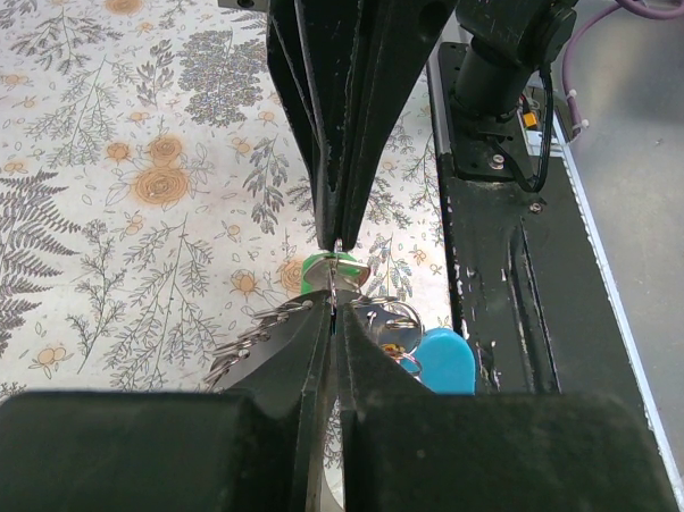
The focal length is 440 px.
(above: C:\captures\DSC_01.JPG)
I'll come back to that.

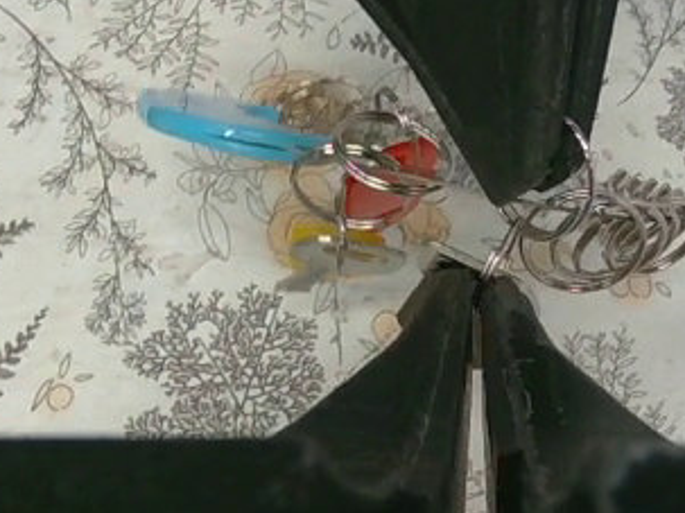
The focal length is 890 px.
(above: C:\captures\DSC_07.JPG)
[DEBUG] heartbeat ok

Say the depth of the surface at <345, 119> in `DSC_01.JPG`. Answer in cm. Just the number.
12.7
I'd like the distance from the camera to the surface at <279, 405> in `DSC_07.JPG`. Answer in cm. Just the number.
28.5
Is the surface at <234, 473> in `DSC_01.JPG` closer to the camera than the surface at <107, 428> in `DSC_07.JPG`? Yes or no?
Yes.
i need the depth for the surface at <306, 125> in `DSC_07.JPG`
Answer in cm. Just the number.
31.2
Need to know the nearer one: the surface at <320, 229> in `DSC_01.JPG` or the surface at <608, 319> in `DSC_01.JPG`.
surface at <320, 229> in `DSC_01.JPG`
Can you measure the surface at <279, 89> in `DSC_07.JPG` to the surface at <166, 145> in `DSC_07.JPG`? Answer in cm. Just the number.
4.3
